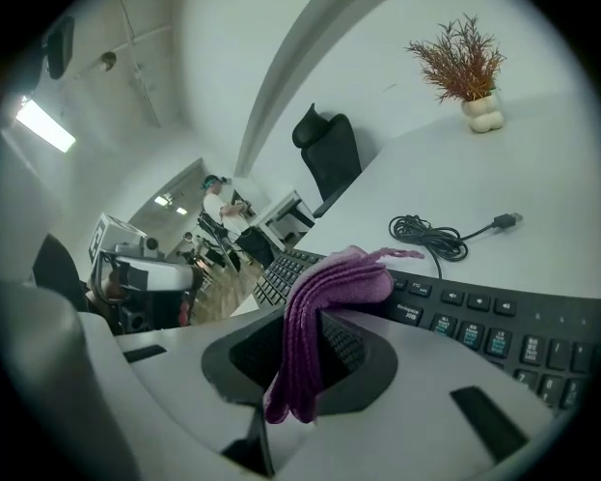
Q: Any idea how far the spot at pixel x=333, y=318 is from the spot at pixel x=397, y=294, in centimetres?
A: 6.1cm
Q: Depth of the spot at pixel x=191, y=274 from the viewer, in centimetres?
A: 11.5cm
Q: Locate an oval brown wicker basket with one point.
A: The camera can't see the oval brown wicker basket from here.
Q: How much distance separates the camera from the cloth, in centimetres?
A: 9.8cm
